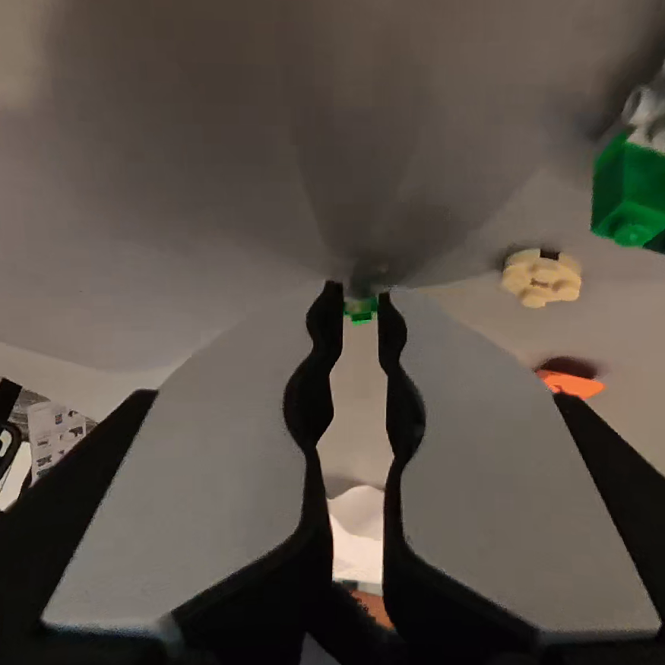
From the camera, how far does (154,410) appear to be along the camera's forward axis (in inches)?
3.61

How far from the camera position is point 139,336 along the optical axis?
22.4 cm

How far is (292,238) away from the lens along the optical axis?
0.449 feet

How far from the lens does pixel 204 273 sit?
164 mm

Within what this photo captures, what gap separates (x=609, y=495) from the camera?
0.250 feet

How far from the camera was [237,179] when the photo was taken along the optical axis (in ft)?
0.399

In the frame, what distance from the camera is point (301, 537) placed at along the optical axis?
72 millimetres

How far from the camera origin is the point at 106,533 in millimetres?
73
